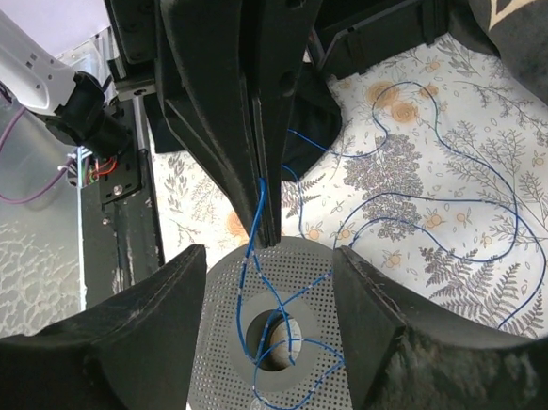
Measured left/right from the fingertips, the black box @ (x=382, y=16) sits 0.126 m to the right.
Horizontally, the black perforated disc spool is offset from the gripper to the left.
Judging by eye, the black box @ (x=382, y=16) is 0.457 m from the camera.
The forward offset of the black perforated disc spool from the gripper's fingertips along the gripper's pointing direction is 0.016 m.
